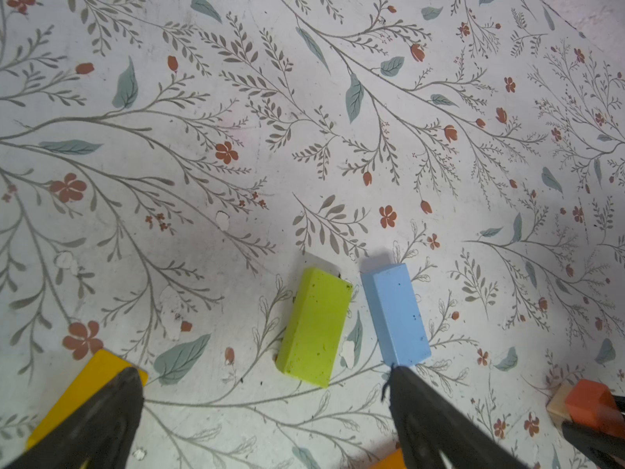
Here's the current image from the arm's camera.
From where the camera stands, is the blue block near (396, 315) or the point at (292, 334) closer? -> the point at (292, 334)
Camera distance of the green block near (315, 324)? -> 16.1 cm
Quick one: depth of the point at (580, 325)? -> 29.2 cm
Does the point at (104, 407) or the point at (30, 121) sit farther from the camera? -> the point at (30, 121)
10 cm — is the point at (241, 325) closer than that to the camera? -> no
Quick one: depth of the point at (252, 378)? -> 15.4 cm
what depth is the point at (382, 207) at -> 21.4 cm
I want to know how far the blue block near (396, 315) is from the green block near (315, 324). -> 6.0 cm
